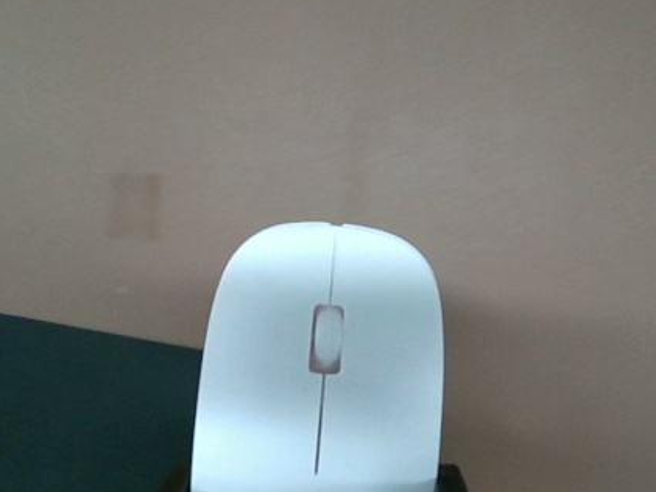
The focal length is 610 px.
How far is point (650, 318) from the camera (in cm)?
26.1
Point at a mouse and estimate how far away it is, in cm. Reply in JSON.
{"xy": [320, 419], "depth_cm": 14.1}
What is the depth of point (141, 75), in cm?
26.5
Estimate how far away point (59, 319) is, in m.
0.273
